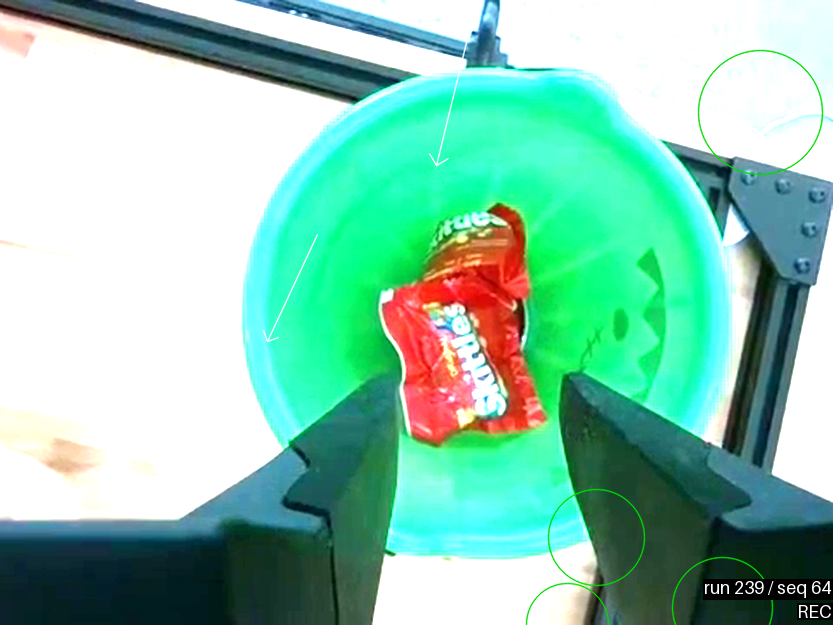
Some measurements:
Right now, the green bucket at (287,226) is 4.6 inches from the gripper tips.
